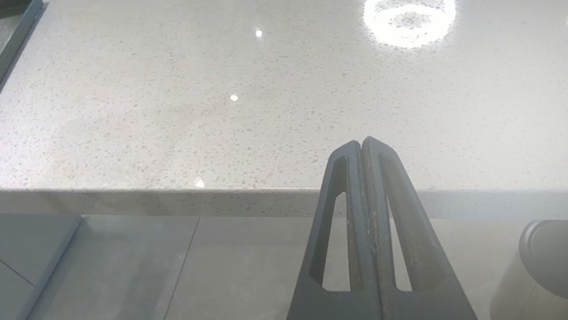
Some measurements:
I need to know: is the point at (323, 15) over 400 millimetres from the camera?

Yep

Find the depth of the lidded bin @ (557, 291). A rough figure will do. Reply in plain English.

732 millimetres from the camera.

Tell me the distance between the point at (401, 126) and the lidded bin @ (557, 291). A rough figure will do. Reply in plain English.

Approximately 606 millimetres.

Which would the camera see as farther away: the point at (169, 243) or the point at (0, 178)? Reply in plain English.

I think the point at (169, 243).

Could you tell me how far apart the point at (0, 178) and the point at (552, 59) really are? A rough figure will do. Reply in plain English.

Looks like 522 millimetres.

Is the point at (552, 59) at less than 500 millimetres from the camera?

Yep

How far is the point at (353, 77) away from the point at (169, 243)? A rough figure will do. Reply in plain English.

I get 1059 millimetres.

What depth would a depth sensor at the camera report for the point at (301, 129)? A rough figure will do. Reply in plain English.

Around 385 millimetres.

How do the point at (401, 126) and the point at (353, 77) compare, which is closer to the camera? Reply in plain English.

Should be the point at (401, 126).

